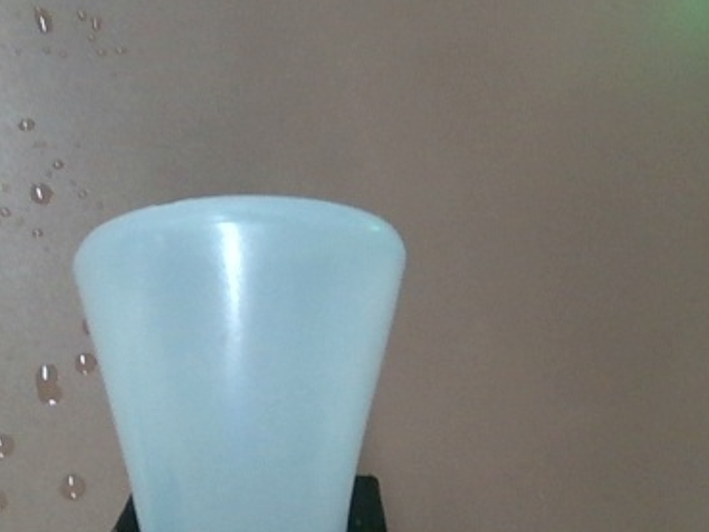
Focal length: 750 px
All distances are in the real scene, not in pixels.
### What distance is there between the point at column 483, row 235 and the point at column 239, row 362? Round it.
11 inches

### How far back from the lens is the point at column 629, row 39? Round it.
17 inches

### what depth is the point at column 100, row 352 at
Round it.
6 inches

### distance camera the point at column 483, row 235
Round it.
15 inches

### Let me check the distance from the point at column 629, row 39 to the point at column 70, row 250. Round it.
13 inches

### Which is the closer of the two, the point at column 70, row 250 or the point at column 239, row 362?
the point at column 239, row 362

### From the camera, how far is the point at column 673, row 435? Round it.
16 inches

